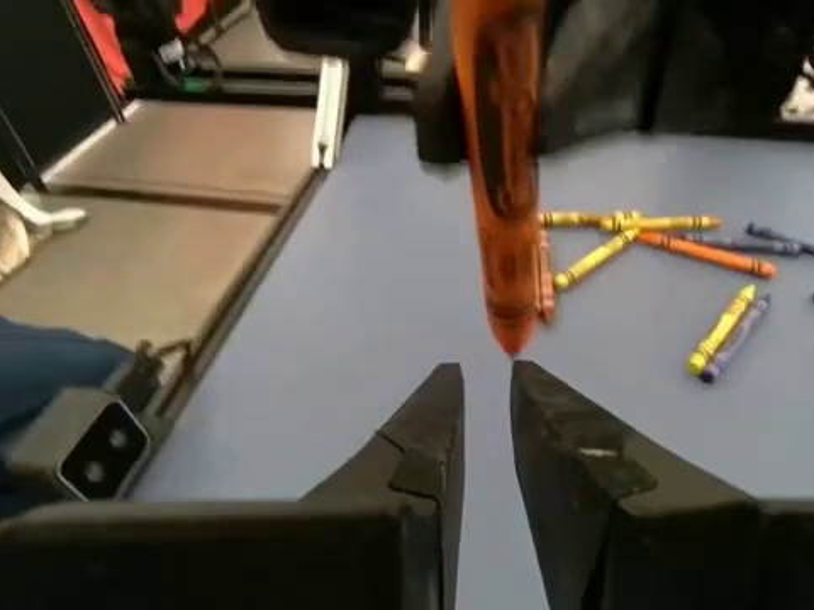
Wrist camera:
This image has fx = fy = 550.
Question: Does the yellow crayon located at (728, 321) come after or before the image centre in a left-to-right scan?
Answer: after

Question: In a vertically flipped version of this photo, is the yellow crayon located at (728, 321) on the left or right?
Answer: right

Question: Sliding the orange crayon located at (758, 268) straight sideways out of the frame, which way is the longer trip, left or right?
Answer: left

